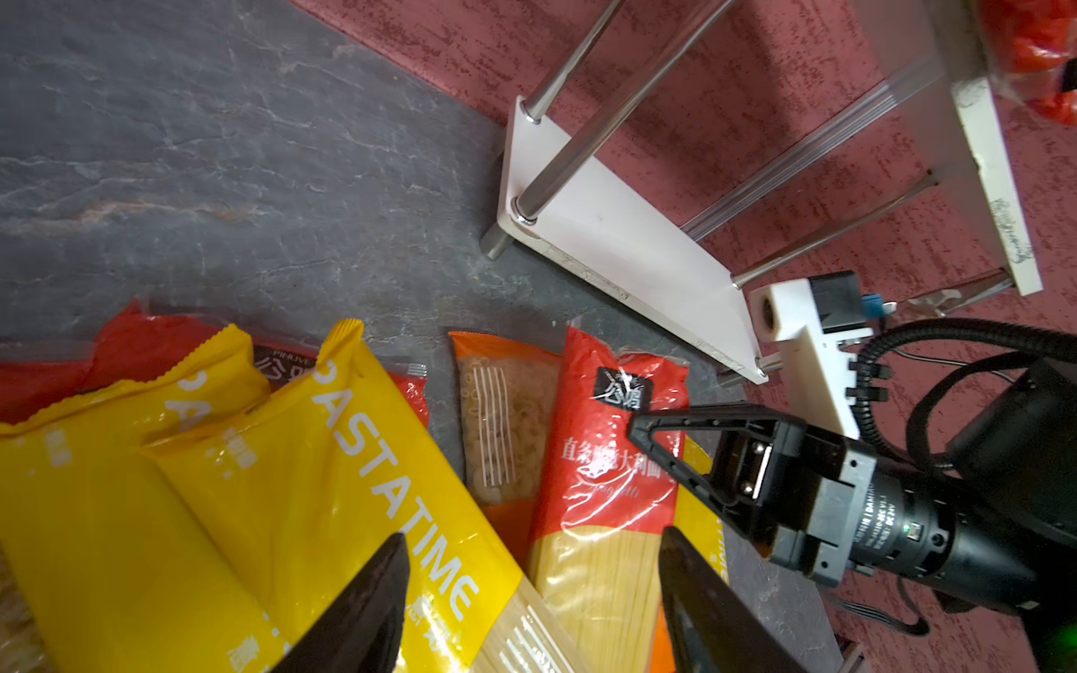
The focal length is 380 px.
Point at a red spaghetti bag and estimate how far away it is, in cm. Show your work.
Pixel: (607, 496)
Endpoints: (539, 492), (674, 514)
Size in the image = sqrt((674 - 539)^2 + (514 - 492)^2) = 137 px
True size: about 8.5 cm
Depth = focal length * true size / size in the image = 380 * 8.5 / 137 = 23.6 cm
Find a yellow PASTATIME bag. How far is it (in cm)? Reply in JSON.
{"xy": [323, 470], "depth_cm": 16.1}
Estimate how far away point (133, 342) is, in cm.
18.4
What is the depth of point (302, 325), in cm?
26.3
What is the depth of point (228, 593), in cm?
14.5
